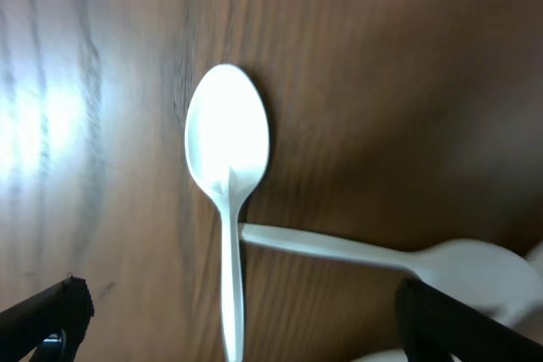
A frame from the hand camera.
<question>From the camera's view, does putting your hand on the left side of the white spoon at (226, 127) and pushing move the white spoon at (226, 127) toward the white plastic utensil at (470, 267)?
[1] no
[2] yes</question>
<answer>2</answer>
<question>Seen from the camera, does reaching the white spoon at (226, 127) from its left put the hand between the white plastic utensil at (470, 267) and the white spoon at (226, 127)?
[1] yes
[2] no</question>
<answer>2</answer>
